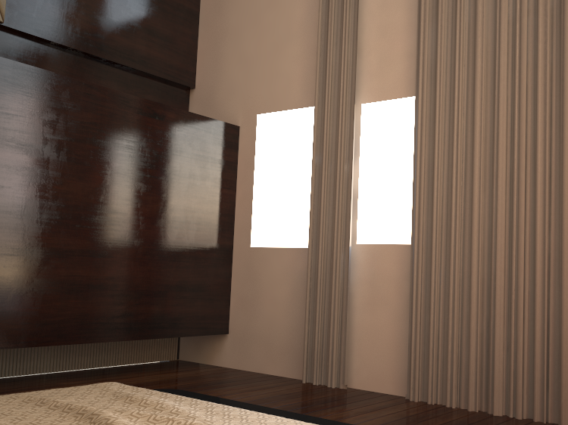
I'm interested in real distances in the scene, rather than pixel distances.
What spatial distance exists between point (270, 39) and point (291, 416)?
404 cm

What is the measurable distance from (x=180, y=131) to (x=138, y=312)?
144cm

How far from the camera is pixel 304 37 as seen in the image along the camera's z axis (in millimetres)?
5481

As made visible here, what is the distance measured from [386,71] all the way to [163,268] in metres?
2.24

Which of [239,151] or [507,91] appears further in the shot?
[239,151]

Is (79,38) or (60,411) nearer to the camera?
(60,411)

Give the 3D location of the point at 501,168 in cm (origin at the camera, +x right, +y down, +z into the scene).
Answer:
(138, -28, 420)

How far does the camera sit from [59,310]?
4467 mm

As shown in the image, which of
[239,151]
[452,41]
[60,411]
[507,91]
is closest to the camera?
[60,411]

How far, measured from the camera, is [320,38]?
5294 mm

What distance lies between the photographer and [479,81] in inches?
172

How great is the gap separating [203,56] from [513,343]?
12.4 feet

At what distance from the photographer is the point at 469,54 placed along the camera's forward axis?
14.7 feet

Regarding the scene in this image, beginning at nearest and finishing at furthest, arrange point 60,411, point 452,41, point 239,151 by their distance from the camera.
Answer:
point 60,411, point 452,41, point 239,151

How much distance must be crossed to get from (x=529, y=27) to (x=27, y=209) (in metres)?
3.40

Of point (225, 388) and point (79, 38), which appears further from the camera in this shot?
point (79, 38)

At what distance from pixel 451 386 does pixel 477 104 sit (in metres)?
1.84

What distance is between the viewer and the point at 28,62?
16.6 ft

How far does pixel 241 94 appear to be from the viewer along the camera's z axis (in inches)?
231

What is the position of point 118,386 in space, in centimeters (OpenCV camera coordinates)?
(-60, 63, 247)

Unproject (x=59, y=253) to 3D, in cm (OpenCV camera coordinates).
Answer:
(-147, 27, 447)

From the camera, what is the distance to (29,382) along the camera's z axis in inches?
183

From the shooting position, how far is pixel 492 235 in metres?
4.21
